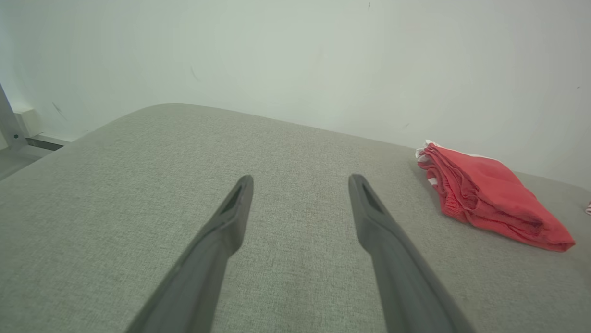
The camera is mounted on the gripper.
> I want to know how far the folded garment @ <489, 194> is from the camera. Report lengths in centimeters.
25.9 cm
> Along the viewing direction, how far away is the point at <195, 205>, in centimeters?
24.1 cm
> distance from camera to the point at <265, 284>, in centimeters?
18.7 cm
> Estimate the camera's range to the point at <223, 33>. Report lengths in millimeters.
578 mm
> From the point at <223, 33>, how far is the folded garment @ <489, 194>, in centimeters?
62.8 cm
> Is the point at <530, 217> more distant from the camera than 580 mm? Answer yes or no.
No
